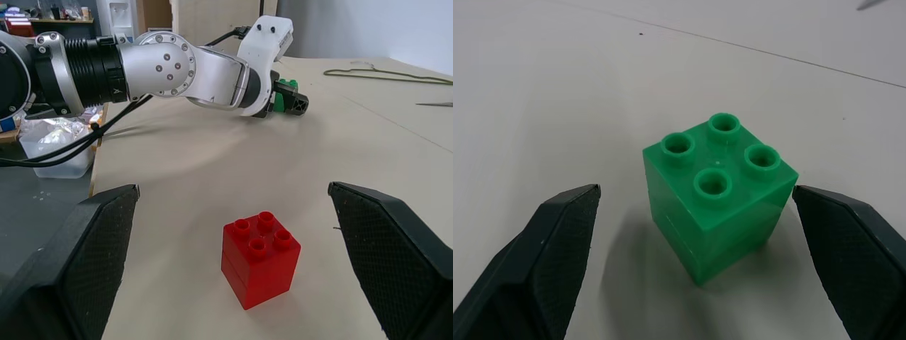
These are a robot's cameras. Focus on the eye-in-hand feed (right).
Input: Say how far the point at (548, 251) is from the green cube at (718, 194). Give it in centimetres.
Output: 4.2 centimetres
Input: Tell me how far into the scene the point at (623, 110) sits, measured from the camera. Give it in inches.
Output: 6.5 inches
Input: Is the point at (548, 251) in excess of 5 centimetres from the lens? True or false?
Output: true
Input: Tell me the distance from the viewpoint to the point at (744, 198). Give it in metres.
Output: 0.079 metres
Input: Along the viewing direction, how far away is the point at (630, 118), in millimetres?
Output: 160 millimetres
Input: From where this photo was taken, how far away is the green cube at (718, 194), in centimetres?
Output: 7.5 centimetres
